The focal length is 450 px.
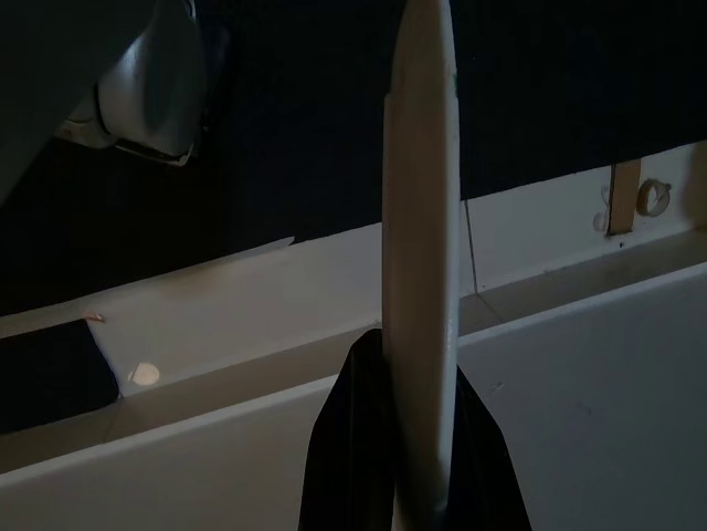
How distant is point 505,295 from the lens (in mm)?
637

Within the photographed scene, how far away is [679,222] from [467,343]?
389mm

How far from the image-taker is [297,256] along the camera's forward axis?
1.947 ft

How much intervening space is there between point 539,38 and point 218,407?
618mm

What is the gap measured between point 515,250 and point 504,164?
0.129 metres

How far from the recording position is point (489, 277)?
0.651 meters

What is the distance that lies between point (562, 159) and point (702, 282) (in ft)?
0.805

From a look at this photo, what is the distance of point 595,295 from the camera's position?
60.0 centimetres

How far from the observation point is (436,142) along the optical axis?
0.065 meters

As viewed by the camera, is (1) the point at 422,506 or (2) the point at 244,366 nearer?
(1) the point at 422,506

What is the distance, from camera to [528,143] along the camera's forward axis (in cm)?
58.7

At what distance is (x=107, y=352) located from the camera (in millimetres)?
610

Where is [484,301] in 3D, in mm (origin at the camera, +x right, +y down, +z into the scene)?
(186, 59, 638)

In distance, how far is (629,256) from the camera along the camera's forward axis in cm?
65.7

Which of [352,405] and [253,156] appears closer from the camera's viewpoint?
[352,405]

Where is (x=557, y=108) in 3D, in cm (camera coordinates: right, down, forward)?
(26.4, -19.6, 57.7)

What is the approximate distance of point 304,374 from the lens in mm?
596

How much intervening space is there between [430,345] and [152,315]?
0.608m

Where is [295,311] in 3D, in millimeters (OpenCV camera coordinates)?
(-82, 71, 622)

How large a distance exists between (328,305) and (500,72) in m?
0.375

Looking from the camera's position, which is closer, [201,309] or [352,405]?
[352,405]
